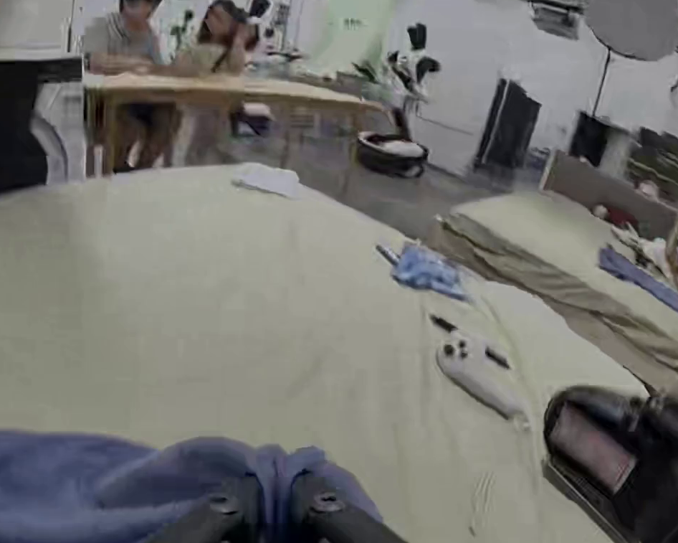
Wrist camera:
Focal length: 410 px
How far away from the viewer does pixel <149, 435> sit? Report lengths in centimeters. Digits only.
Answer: 30.4
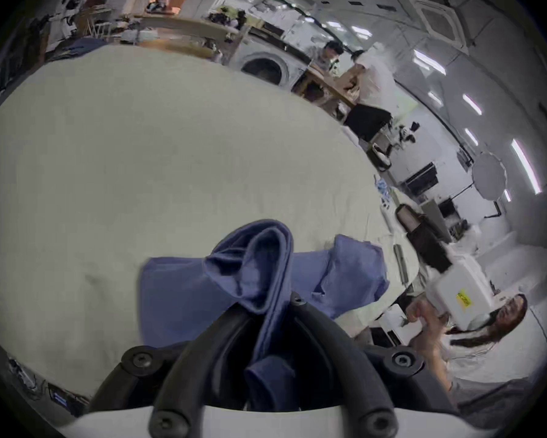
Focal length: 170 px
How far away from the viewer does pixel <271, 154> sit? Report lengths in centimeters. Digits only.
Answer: 39.5
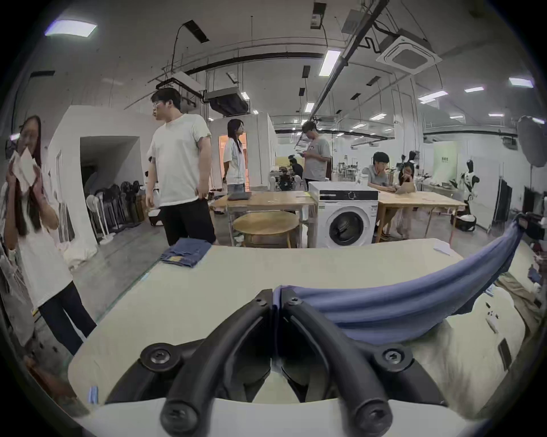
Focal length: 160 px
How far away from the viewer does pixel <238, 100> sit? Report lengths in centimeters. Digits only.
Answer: 412.5
